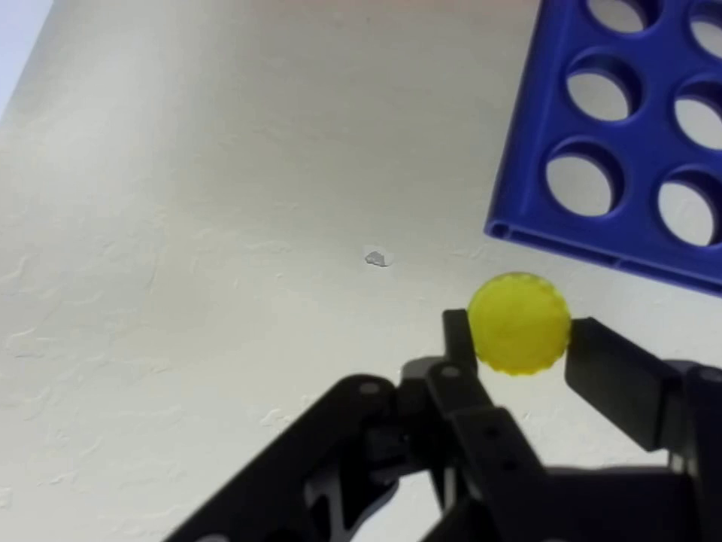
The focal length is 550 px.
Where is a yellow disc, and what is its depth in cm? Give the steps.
Pixel: (517, 306)
Opposite edges: (510, 273), (530, 372)
Size in the image = √((530 − 510)² + (372 − 273)²) = 101 px
Actual size ≈ 2.9 cm
Distance from the camera = focal length × actual size ÷ size in the image = 550 × 2.9 ÷ 101 = 15.8 cm
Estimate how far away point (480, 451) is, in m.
0.091
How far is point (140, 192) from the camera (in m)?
0.341
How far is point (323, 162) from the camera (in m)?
0.356
